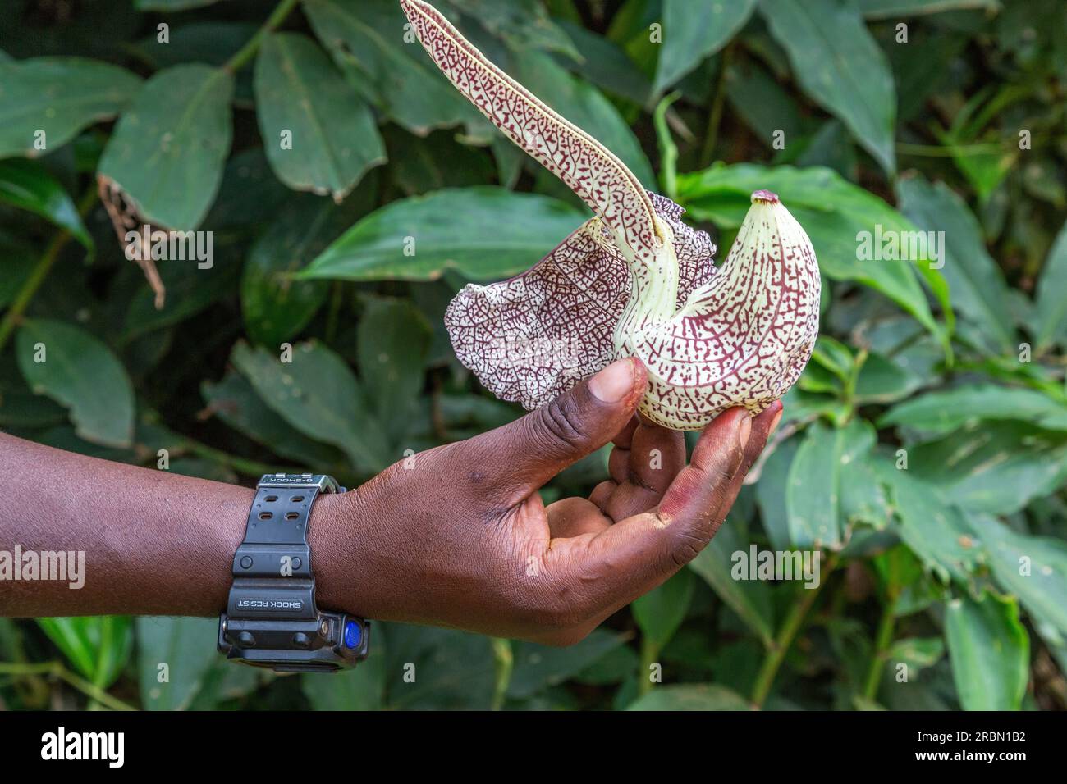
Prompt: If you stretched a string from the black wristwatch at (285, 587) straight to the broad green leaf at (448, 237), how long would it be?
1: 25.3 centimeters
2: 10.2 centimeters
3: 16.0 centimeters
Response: 1

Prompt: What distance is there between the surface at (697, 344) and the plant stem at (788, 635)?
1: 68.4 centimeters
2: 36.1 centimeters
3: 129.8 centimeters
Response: 2

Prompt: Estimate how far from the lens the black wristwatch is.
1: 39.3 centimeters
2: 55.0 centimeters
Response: 2

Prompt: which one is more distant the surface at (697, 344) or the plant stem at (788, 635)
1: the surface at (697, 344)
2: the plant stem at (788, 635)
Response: 2

